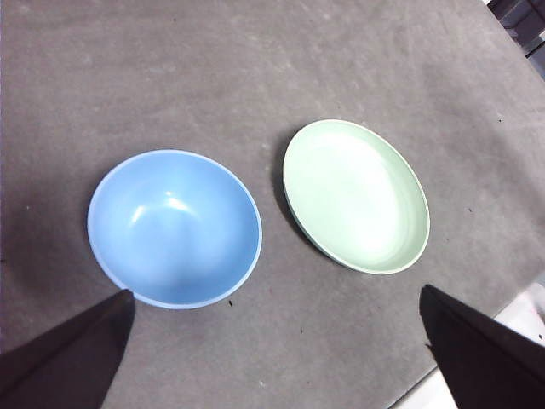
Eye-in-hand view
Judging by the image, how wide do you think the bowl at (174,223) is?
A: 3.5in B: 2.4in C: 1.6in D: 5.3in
D: 5.3in
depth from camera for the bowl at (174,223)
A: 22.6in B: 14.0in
B: 14.0in
